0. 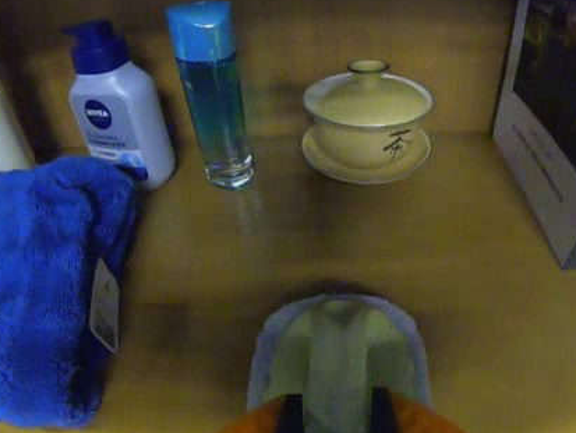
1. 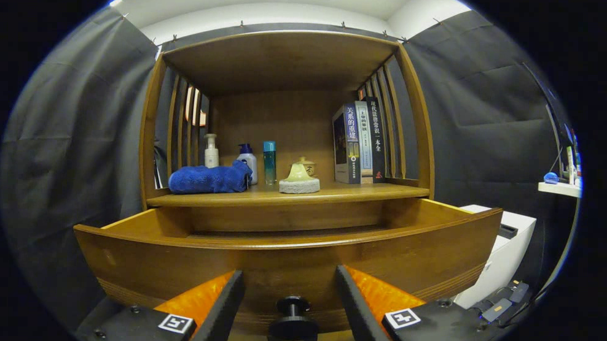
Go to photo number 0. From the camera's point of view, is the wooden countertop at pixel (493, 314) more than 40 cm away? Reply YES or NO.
NO
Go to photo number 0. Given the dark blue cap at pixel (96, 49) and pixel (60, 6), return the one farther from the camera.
pixel (60, 6)
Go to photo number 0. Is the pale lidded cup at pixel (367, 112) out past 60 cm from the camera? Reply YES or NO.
NO
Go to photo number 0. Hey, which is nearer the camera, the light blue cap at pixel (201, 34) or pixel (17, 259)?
pixel (17, 259)
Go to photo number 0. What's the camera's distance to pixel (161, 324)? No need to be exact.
24 cm
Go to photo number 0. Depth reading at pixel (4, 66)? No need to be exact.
34 cm
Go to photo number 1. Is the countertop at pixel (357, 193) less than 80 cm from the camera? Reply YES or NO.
YES
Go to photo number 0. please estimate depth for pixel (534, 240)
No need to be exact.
27 cm
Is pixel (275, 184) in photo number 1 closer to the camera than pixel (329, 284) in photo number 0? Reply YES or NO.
NO
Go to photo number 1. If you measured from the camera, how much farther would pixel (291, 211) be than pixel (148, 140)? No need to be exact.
15 cm
